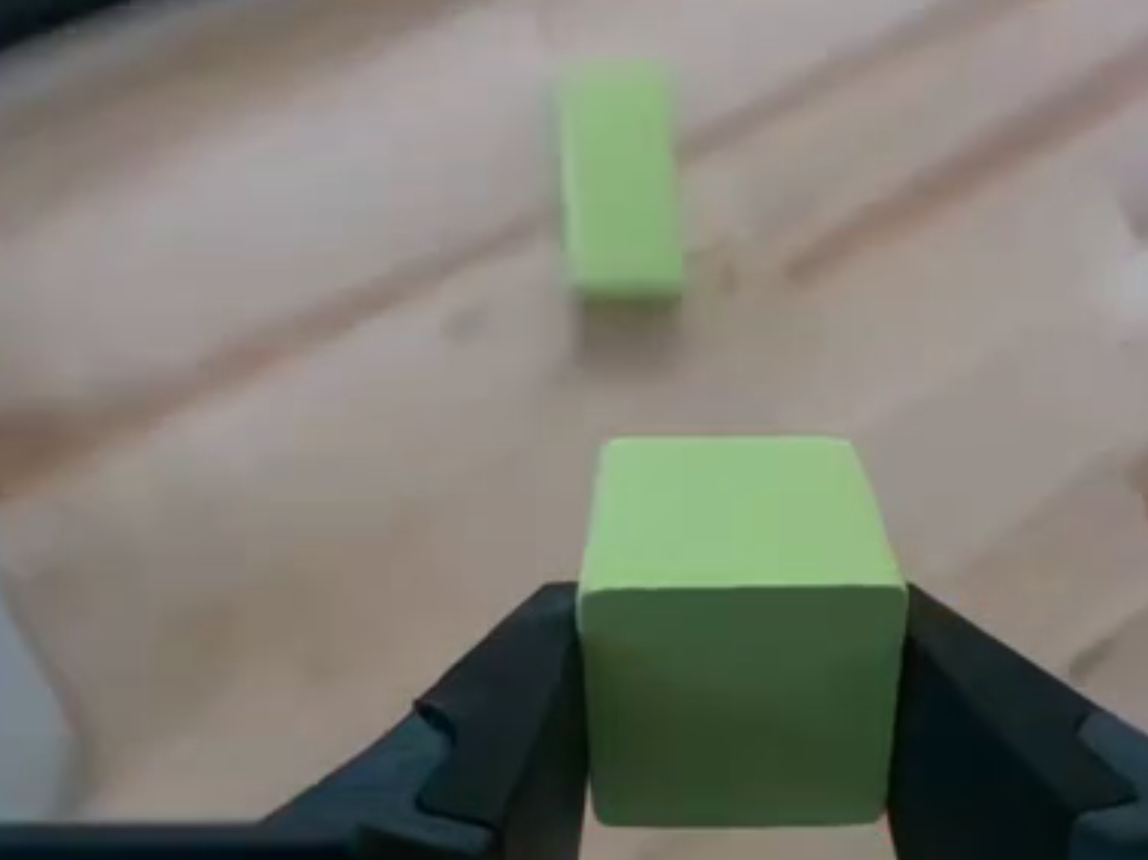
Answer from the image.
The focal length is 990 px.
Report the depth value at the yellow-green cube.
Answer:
It's roughly 8.9cm from the lens.
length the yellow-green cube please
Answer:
I'd guess 4.3cm.
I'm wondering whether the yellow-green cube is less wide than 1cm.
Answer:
No.
